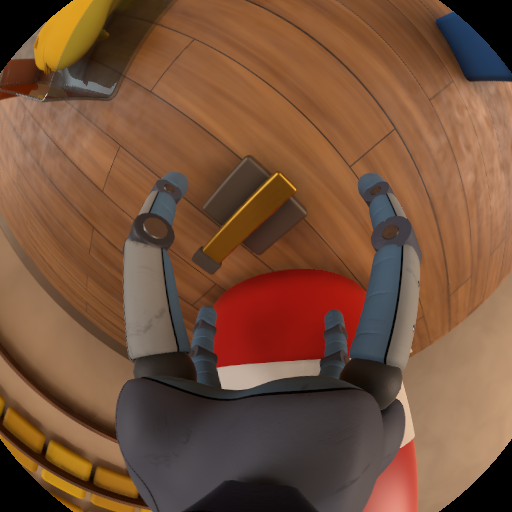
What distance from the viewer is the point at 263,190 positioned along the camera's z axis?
16.9cm

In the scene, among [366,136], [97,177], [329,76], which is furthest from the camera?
[97,177]

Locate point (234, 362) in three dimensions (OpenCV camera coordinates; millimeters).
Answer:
(-23, 116, 184)

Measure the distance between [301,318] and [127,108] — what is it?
0.362 m

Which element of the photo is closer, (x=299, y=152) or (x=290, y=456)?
(x=290, y=456)

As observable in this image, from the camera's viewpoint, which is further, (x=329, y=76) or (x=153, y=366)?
(x=329, y=76)

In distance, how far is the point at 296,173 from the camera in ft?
0.684

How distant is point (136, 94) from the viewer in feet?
0.495

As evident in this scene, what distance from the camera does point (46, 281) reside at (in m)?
0.935

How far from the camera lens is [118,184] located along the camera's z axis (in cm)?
22.6

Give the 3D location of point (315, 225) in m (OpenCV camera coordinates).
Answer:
(0.080, -0.041, 0.244)

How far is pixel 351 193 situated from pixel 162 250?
231mm

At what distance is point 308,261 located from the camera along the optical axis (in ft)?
0.907

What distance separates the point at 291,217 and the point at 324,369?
0.147 m

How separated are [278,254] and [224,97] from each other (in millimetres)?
222

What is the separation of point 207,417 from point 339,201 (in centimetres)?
24.9

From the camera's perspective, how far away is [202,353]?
119 mm

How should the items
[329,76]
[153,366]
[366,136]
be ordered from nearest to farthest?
[153,366] → [329,76] → [366,136]

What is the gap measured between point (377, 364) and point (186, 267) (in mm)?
306

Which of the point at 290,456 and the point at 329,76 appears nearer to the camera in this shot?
the point at 290,456

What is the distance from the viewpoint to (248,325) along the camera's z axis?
0.726 ft

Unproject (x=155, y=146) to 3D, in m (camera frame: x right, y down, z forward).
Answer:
(-0.132, -0.144, 0.196)

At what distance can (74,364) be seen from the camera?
482 mm
